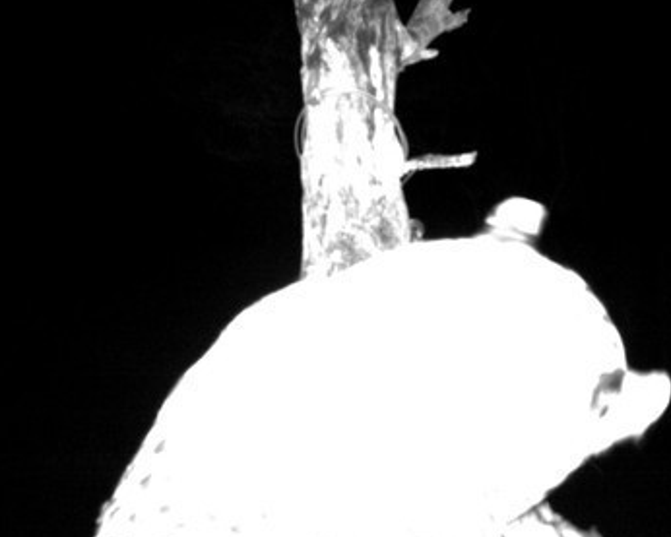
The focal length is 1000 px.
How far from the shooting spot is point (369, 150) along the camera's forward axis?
130 inches

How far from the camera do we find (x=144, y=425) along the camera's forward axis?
10864 mm

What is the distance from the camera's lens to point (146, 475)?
5.30 ft

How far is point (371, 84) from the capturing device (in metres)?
3.41

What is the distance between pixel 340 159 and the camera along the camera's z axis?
3301mm

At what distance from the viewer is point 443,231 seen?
1250 cm

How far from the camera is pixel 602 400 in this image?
1.87m
